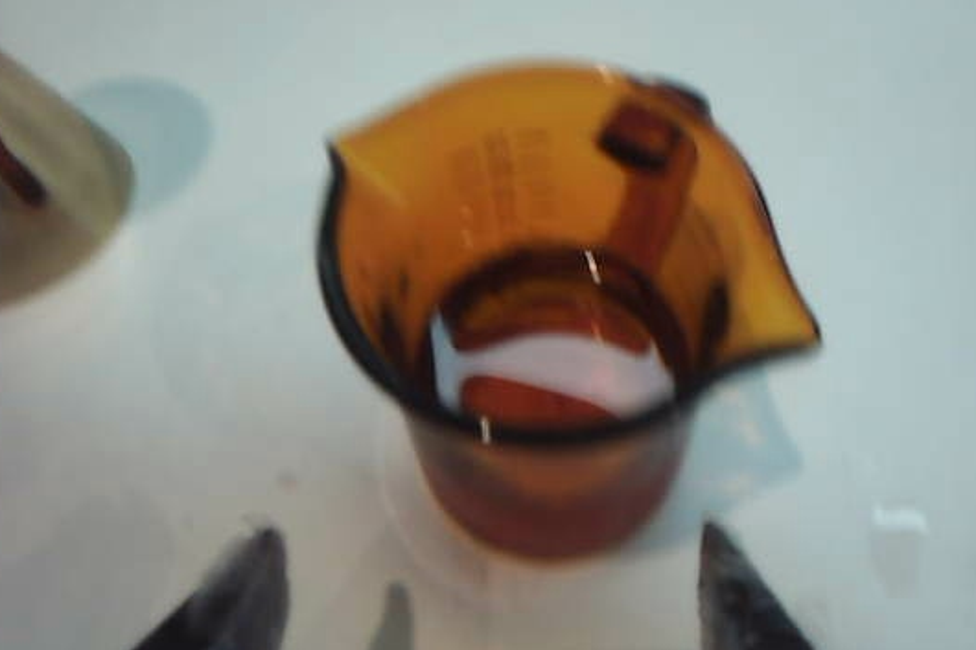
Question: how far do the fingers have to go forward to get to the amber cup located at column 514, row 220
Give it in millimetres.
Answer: 60 millimetres.

